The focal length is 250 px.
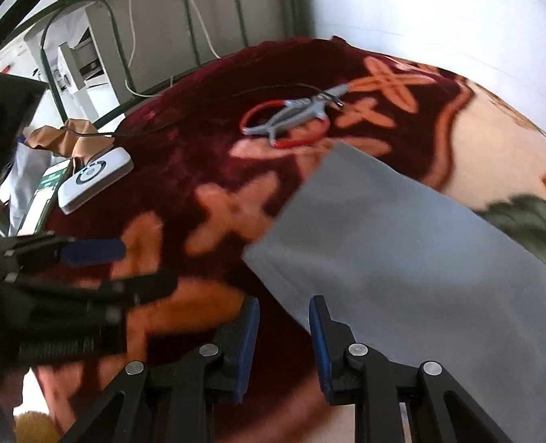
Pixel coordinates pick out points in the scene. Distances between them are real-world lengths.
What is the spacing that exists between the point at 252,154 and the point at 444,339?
24.0 centimetres

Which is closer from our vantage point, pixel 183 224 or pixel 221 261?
pixel 221 261

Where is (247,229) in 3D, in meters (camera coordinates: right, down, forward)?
(-0.021, 0.006, 0.201)

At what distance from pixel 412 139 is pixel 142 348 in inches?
14.02

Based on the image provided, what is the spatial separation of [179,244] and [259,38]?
57.9cm

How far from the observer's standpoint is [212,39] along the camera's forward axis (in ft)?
1.387

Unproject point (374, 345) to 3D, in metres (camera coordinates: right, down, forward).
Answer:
(0.058, 0.072, 0.122)

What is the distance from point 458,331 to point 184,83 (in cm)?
45.3

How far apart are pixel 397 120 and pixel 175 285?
33.2cm

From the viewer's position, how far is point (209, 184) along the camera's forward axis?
23.6 cm

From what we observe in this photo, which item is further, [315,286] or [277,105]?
[277,105]

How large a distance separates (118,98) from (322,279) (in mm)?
477

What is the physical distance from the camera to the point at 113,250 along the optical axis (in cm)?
16.7

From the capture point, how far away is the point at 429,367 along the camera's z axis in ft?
0.188

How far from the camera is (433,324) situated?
0.121 metres

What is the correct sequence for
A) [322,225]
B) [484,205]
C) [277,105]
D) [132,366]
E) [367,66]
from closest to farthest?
[132,366] → [322,225] → [484,205] → [277,105] → [367,66]

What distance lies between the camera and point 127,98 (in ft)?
1.210

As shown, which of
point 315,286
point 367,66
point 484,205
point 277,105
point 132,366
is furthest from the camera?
point 367,66

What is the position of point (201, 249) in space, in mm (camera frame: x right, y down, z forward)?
(-56, 21, 189)

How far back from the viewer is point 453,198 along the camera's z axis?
20.5 cm

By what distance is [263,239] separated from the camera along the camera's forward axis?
17.8 centimetres

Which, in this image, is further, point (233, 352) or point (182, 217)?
point (182, 217)

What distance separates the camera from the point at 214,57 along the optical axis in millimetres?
442
